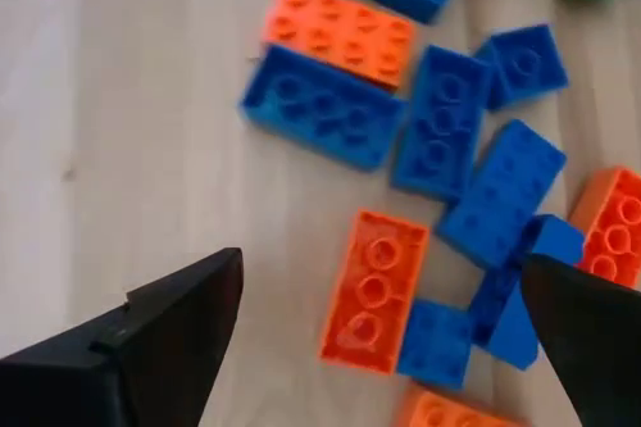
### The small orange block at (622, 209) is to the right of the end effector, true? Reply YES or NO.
YES

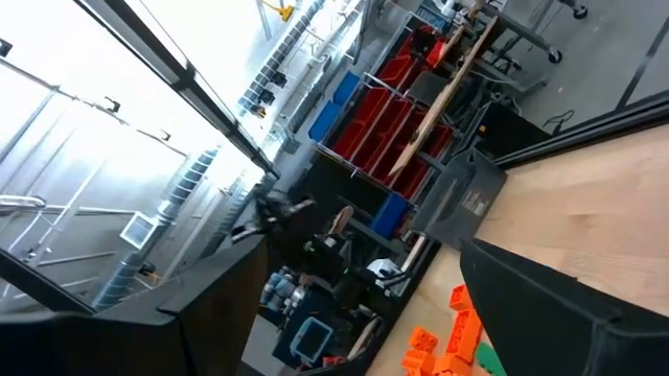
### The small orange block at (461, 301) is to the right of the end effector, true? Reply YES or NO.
YES

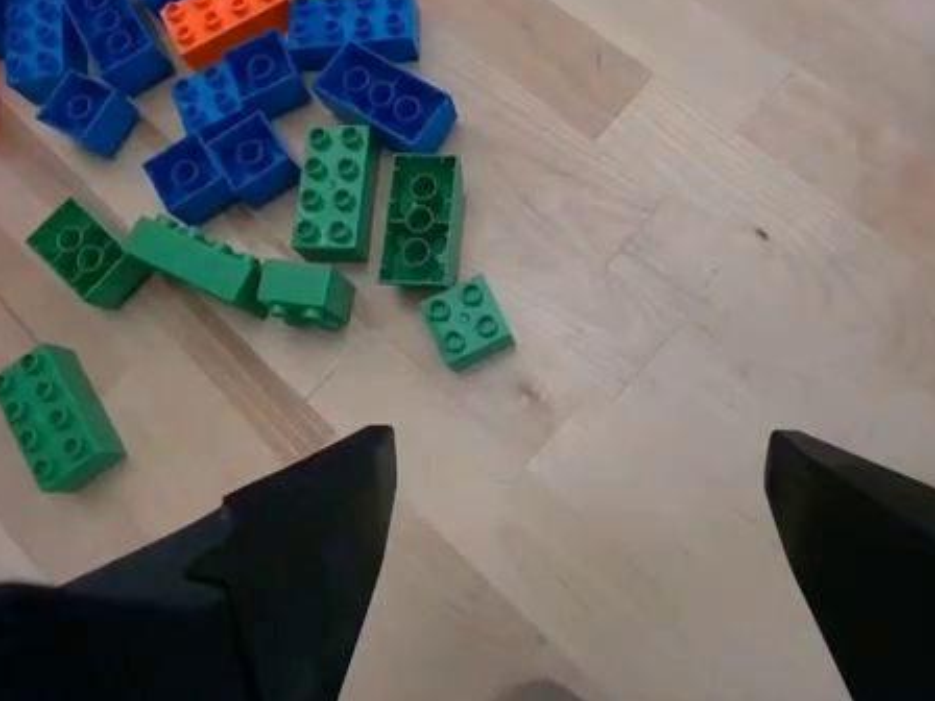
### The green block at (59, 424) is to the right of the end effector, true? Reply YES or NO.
NO

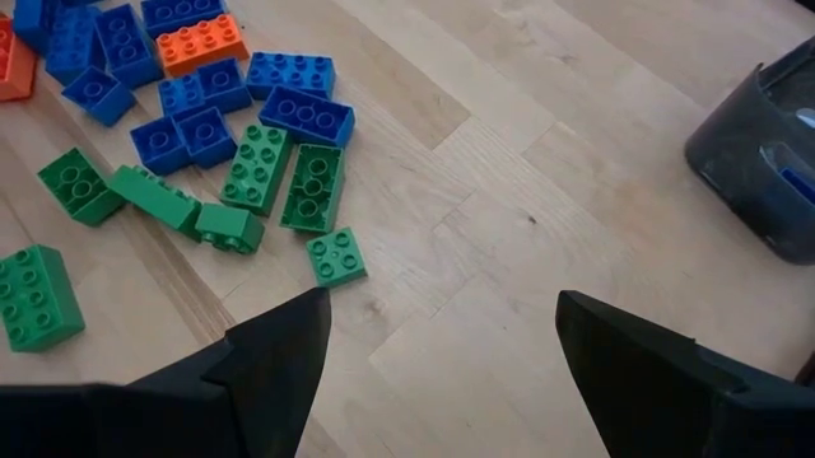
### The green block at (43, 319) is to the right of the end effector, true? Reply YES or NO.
NO

